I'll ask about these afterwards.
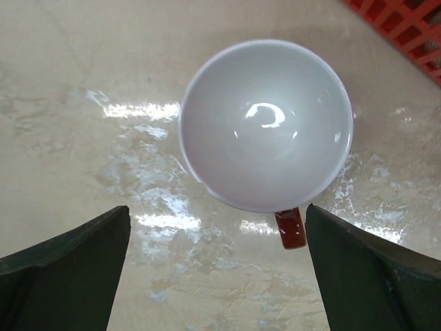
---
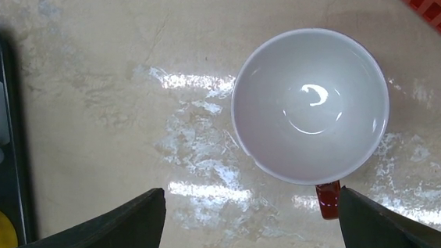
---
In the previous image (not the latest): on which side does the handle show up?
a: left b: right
b: right
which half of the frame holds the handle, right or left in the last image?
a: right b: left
a: right
